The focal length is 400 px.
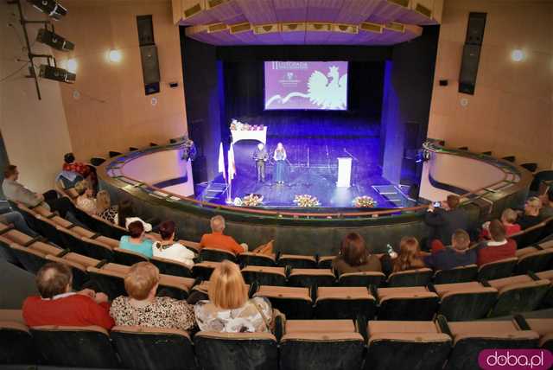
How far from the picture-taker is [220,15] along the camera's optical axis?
308 inches

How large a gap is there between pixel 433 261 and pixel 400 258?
1.25 ft

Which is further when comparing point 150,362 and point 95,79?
point 95,79

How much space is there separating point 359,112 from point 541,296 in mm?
12374

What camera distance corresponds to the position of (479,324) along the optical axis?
96.8 inches

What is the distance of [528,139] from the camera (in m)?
8.07

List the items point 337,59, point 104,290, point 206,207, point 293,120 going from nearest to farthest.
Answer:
point 104,290
point 206,207
point 337,59
point 293,120

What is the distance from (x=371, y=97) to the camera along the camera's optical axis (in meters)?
14.7

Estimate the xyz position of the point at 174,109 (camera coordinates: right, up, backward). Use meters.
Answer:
(-2.58, 1.91, -10.11)

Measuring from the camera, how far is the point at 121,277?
2936mm

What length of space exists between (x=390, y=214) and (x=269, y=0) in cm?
422

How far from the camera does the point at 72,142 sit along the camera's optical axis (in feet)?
25.2

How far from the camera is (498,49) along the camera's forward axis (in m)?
8.39

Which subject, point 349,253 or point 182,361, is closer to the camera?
point 182,361

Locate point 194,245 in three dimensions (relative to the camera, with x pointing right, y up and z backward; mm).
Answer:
(-869, -639, -4262)

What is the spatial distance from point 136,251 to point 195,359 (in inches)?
57.8

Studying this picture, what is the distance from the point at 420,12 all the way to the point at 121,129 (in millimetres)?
6627

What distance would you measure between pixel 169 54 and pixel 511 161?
796 centimetres

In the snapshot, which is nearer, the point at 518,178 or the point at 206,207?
the point at 206,207

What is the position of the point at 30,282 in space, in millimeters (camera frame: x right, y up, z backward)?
(-2127, -841, -3467)

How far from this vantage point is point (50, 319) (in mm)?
2305

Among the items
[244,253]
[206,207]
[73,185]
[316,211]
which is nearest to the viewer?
[244,253]

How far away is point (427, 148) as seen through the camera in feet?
30.7
